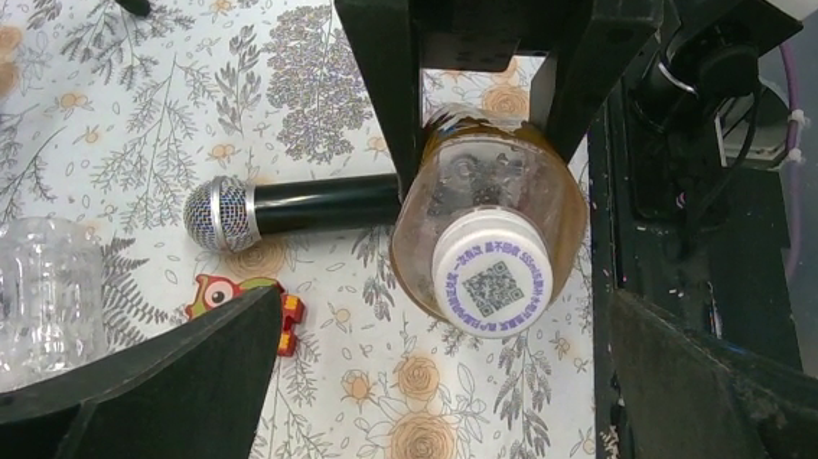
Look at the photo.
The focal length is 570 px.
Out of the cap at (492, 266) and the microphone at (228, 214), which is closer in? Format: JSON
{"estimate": "cap"}
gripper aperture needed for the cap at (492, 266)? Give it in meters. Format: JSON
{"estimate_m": 0.029}
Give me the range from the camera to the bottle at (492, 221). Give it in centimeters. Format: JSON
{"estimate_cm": 13.9}
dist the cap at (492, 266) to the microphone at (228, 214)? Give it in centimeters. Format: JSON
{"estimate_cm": 26.2}
